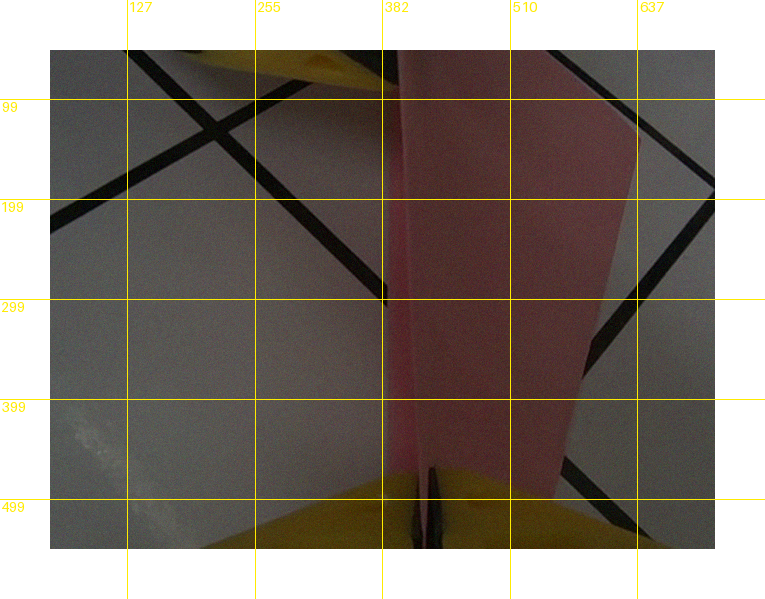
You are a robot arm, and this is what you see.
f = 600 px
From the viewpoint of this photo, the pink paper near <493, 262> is 13.7 centimeters away.
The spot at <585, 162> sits 16.0 centimeters from the camera.
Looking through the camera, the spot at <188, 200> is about 13.4 centimeters away.
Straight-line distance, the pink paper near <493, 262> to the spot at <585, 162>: 4.8 centimeters.
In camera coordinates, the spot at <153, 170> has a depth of 13.6 centimeters.
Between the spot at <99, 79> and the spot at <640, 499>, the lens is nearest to the spot at <640, 499>.
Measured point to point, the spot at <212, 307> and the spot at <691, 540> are 11.0 centimeters apart.
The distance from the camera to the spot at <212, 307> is 12.5 centimeters.
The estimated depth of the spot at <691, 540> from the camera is 12.1 centimeters.
